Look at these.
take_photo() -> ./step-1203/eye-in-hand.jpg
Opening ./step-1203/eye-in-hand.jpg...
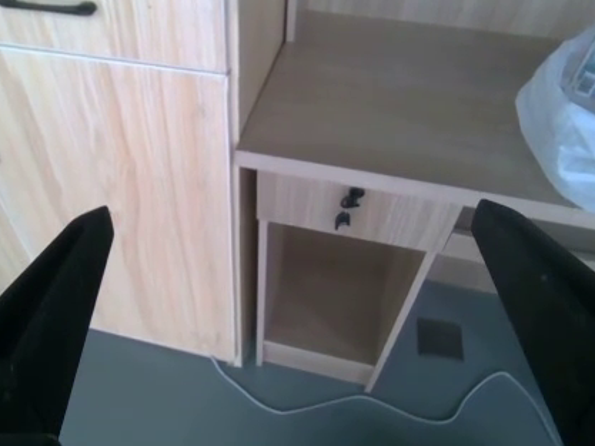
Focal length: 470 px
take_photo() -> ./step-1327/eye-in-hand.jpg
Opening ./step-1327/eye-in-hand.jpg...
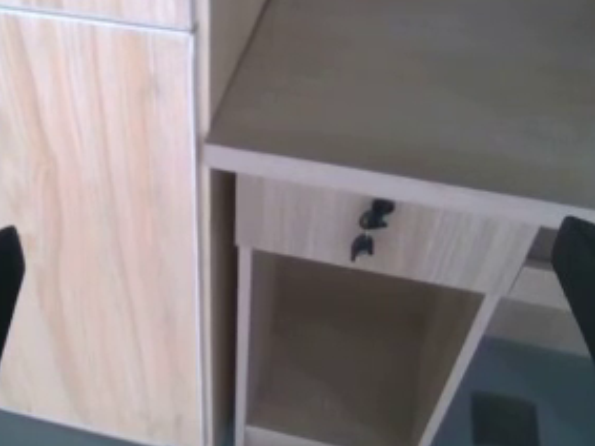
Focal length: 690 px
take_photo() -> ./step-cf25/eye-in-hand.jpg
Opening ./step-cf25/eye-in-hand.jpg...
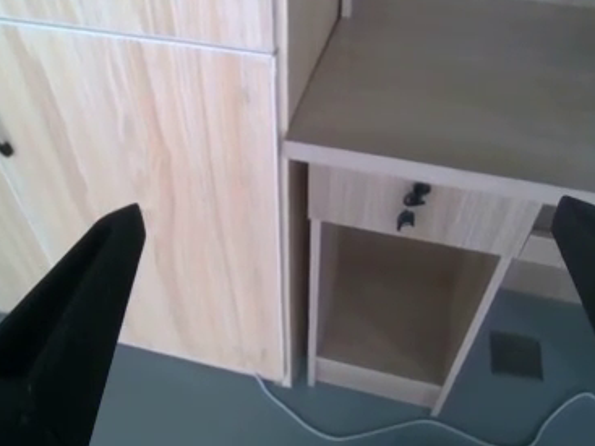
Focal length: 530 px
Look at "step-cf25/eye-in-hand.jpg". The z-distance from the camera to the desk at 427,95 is 25.5 in.
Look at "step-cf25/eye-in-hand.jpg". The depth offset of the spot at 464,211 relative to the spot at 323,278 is -9.1 in.
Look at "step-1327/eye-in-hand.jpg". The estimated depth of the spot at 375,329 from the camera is 42.1 in.
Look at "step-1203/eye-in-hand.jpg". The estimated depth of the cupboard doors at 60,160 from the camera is 24.9 in.
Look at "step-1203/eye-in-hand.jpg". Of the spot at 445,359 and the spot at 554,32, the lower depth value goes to the spot at 554,32.
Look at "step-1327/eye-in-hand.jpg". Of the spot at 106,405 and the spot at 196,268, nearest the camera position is the spot at 196,268.
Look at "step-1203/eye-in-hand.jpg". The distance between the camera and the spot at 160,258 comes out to 29.7 in.
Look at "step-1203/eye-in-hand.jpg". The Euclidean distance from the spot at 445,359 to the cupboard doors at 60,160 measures 34.9 in.
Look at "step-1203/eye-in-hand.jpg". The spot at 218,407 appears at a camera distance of 37.5 in.
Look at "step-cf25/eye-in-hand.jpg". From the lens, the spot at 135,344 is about 39.1 in away.
